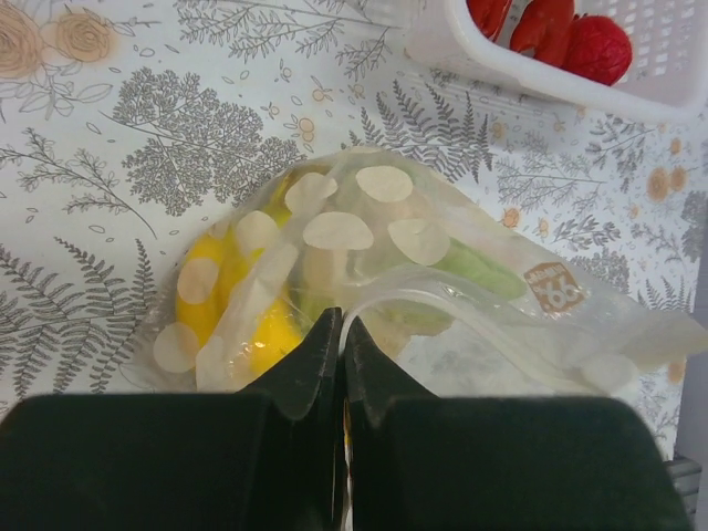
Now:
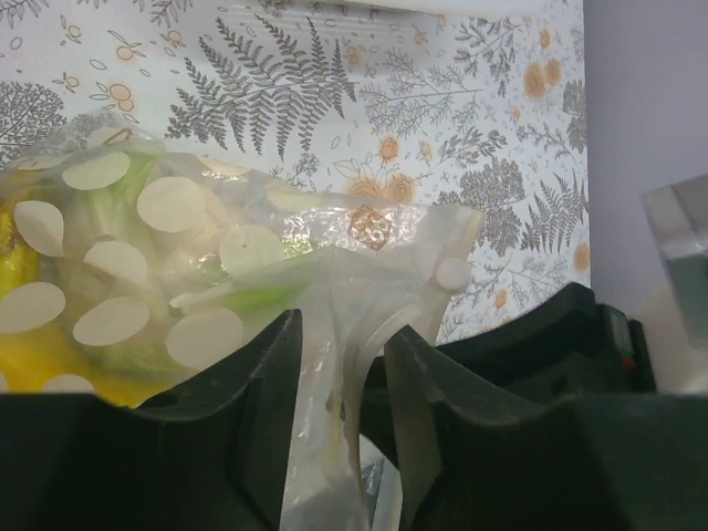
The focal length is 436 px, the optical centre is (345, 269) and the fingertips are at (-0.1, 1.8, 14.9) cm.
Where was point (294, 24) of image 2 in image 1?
[454, 96]
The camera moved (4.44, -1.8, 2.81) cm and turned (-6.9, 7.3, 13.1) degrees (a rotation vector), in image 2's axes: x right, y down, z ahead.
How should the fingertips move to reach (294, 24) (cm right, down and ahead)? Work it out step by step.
In image 1: (454, 96)
Lens distortion: small
With the camera's turn undone = (454, 96) rotated by (6.9, -7.3, -13.1) degrees = (352, 21)
Parallax in x = 352 - 294 = 58 px
Pixels from centre = 352 - 345 = 7 px
Depth = (focal length * move right - pixels from centre * move ahead) / parallax = (436 * 4.44 - 7 * 2.81) / 58 = (1935.84 - 19.67) / 58 = 1916.17 / 58 = 33.0 cm
Right of the camera ≈ -3.9 cm
Down from the camera ≈ -18.7 cm
From the fingertips = (right, down, depth) - fingertips = (-3.9, -18.7, 33.0) - (-0.1, 1.8, 14.9) = (-3.8, -20.5, 18.1) cm
Is that point where the fingertips would close? no
